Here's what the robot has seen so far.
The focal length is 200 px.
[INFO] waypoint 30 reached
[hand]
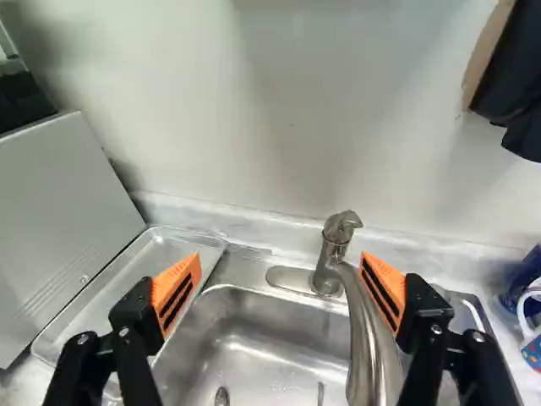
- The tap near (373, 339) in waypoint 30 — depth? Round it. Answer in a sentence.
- Along the camera's viewing axis, the tap near (373, 339) in waypoint 30 is 18 centimeters out.
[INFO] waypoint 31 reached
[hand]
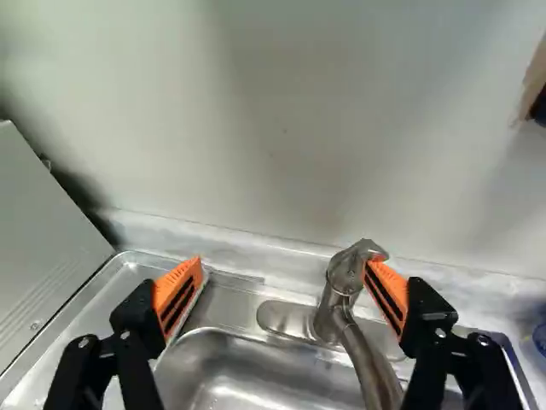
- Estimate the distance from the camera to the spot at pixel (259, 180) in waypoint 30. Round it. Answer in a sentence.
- Along the camera's viewing axis, the spot at pixel (259, 180) in waypoint 30 is 44 centimeters out.
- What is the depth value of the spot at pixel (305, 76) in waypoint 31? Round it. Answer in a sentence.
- The photo places the spot at pixel (305, 76) in waypoint 31 at a depth of 22 centimeters.
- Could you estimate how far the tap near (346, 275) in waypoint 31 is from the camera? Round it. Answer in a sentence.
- The distance from the camera to the tap near (346, 275) in waypoint 31 is 24 centimeters.
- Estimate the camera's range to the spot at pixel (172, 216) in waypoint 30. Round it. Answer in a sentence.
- The camera sees the spot at pixel (172, 216) in waypoint 30 at a depth of 55 centimeters.
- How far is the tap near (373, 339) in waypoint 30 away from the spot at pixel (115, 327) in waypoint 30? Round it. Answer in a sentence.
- A string stretched from the tap near (373, 339) in waypoint 30 to the spot at pixel (115, 327) in waypoint 30 would measure 20 centimeters.
